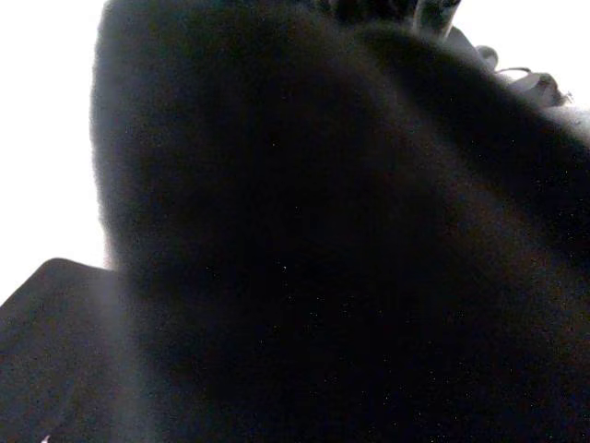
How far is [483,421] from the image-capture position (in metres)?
0.079

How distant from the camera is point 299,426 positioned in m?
0.072

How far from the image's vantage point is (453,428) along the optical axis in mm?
79
